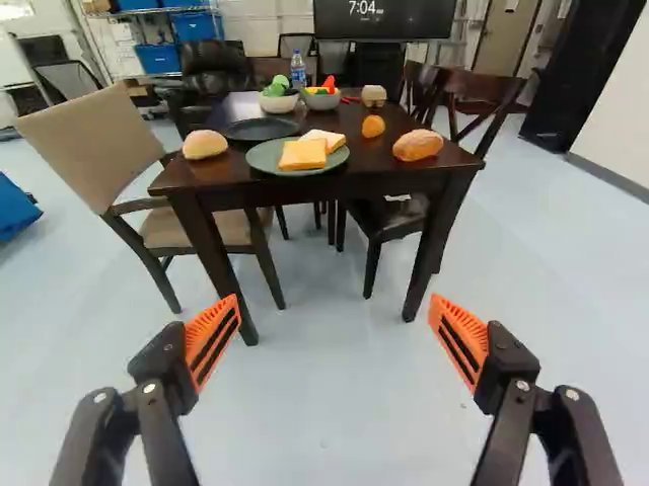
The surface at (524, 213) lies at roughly 1.76 m from the camera.
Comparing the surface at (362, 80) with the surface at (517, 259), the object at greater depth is the surface at (362, 80).
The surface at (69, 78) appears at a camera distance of 2.04 m.
